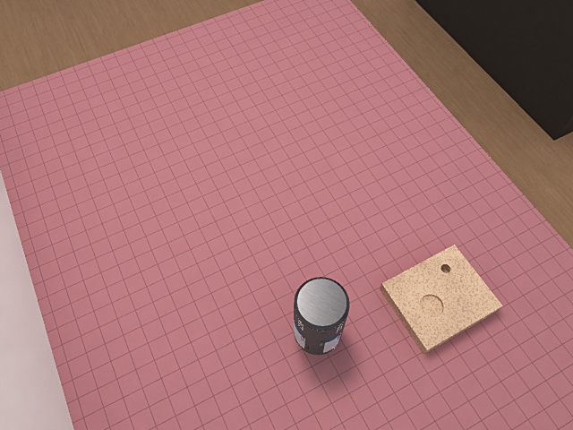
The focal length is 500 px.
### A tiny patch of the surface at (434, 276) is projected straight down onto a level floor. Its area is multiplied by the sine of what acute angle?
90°

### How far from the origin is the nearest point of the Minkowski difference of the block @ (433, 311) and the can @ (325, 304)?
8 cm

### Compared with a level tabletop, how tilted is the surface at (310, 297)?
0°

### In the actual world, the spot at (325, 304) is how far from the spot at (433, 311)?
19 cm

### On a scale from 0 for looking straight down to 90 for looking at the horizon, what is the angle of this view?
29°

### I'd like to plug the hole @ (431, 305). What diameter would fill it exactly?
3 cm

